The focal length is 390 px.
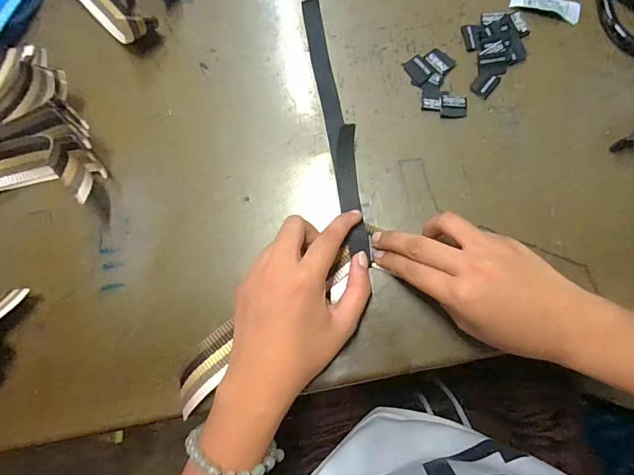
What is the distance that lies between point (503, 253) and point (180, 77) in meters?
0.303

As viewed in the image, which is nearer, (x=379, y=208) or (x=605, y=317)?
(x=605, y=317)

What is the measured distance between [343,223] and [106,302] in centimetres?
19.5

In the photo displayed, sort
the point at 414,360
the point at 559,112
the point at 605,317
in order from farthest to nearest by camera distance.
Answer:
the point at 559,112, the point at 414,360, the point at 605,317

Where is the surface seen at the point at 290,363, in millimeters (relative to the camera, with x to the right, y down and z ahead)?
(-16, 81, 252)

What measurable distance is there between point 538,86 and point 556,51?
0.129ft

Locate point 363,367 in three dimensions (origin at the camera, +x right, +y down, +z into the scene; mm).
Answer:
(36, 99, 294)

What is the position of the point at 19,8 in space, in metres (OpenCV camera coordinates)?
(-0.256, -0.198, 0.363)

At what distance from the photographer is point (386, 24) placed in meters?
0.355

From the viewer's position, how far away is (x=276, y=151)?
1.093 feet

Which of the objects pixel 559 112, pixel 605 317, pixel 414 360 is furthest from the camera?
pixel 559 112

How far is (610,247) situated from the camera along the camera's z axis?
0.977ft

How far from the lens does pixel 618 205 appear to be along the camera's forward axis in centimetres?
30.4

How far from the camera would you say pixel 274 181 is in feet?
1.081

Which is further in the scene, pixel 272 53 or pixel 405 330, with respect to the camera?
pixel 272 53

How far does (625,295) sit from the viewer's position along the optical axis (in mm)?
287

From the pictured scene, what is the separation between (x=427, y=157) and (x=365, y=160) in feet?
0.174

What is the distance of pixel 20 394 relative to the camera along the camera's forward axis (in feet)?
1.024

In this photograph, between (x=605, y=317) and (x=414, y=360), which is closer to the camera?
(x=605, y=317)

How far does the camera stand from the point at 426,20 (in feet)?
1.152

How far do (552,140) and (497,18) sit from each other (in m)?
0.124

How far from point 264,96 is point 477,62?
0.188m

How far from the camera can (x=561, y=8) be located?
1.107ft
